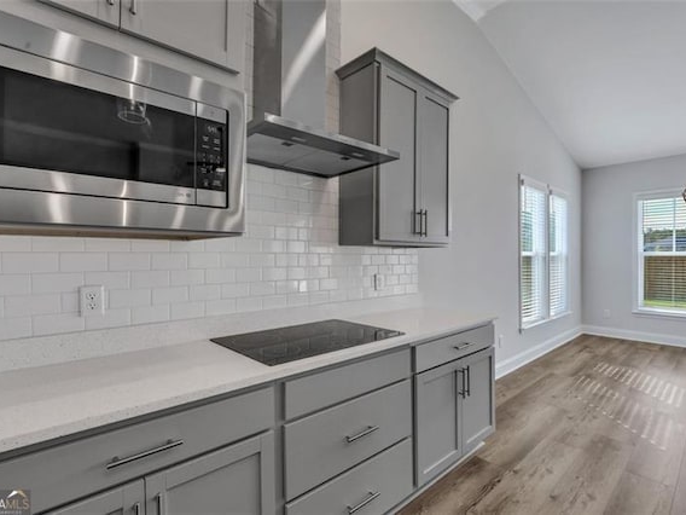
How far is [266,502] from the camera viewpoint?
1.24 meters

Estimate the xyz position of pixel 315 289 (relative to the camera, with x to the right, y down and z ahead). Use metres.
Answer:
(-0.16, 0.19, 2.19)

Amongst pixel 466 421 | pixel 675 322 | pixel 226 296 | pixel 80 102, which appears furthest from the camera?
pixel 675 322

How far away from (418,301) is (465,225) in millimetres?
1046

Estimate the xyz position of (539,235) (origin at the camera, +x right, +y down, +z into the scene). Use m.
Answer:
(2.58, -0.29, 4.79)

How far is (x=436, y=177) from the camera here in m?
2.51

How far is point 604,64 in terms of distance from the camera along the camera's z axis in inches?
149

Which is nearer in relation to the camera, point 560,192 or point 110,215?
point 110,215

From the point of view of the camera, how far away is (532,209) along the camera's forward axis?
463 centimetres

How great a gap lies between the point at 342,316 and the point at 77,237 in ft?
4.69

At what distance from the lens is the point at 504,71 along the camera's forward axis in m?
4.08

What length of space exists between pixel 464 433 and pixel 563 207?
4.56 metres

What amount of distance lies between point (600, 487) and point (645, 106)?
4308 millimetres

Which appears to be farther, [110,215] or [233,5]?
[233,5]

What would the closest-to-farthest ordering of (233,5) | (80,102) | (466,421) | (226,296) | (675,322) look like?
(80,102), (233,5), (226,296), (466,421), (675,322)

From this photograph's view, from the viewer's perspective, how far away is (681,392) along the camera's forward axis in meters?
3.54

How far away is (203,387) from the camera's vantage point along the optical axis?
109cm

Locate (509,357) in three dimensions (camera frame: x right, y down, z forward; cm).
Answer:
(184, 110, 403)

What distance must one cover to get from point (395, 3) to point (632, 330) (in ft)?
19.1

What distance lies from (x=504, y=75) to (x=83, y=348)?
4.56 m

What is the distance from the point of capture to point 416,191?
2.36 m

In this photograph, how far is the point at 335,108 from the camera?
2.29 meters

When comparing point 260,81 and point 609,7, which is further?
point 609,7
